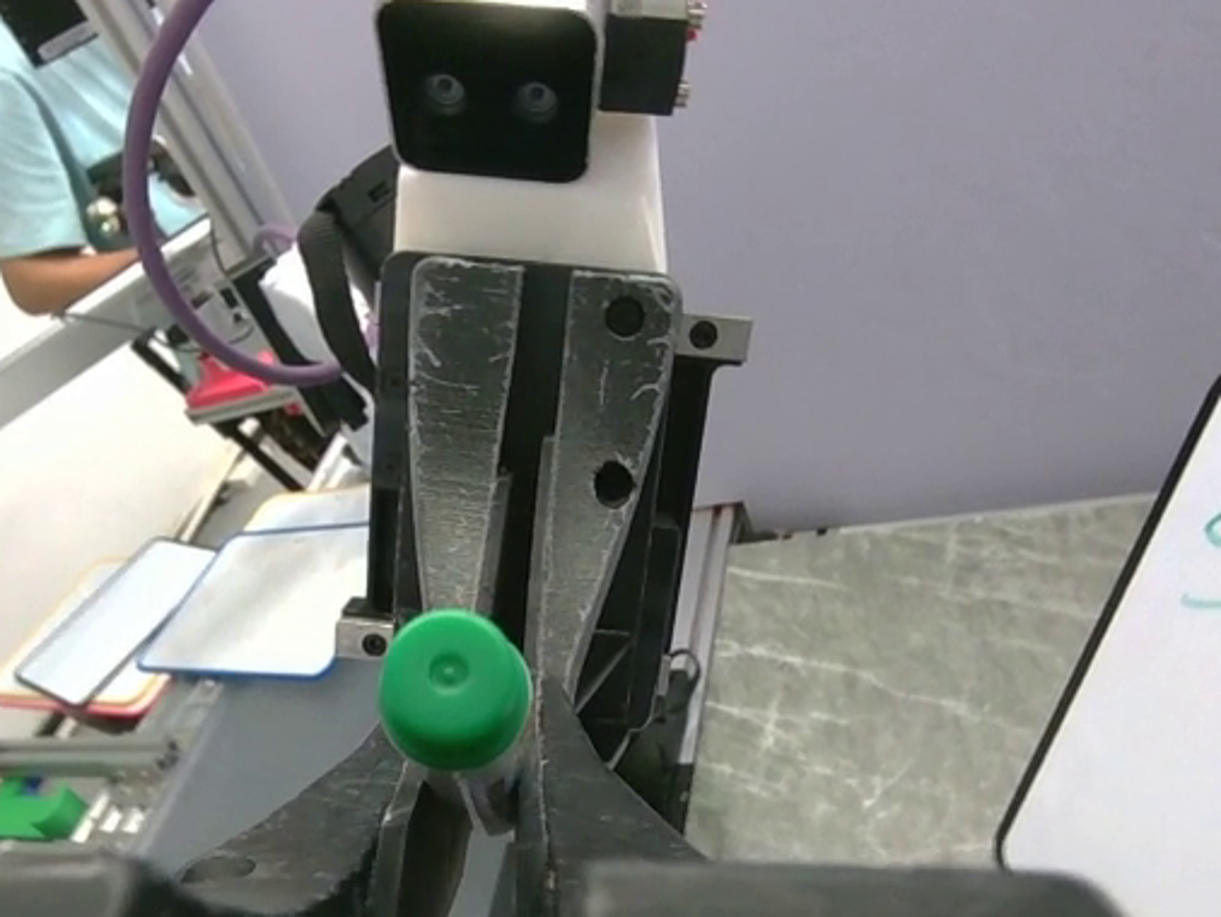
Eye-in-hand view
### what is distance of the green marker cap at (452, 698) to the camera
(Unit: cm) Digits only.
10

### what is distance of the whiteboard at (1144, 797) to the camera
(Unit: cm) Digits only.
46

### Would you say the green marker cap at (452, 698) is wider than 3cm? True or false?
False

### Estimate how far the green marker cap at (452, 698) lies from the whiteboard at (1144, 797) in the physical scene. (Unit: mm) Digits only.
486

